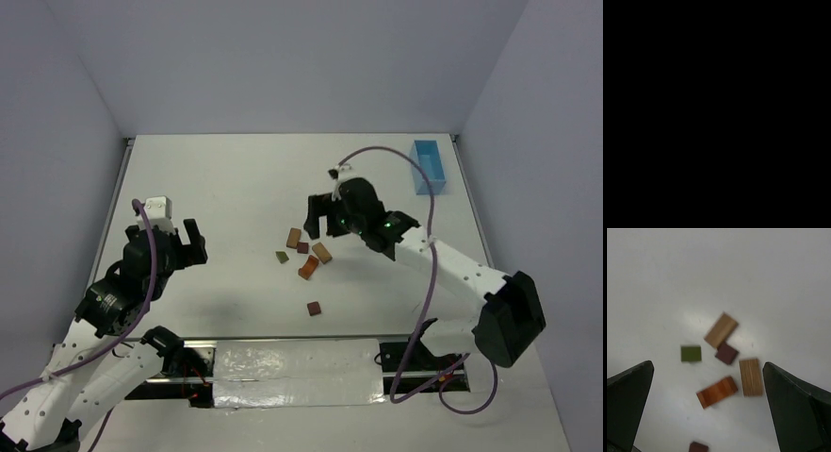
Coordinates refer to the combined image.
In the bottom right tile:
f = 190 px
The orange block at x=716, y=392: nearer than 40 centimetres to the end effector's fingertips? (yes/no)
Yes

